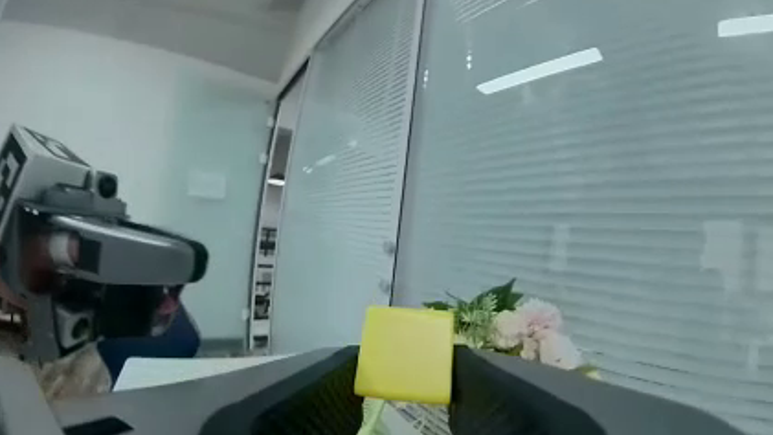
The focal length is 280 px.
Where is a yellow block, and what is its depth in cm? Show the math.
Pixel: (408, 347)
Endpoints: (401, 399), (409, 309)
Size in pixels = sqrt((409 - 401)^2 + (399 - 309)^2) = 90 px
Real size ≈ 2.8 cm
Depth = focal length * real size / size in pixels = 280 * 2.8 / 90 = 8.7 cm
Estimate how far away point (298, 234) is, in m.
1.25
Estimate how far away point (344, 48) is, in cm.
124.7
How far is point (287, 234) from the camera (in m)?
1.40
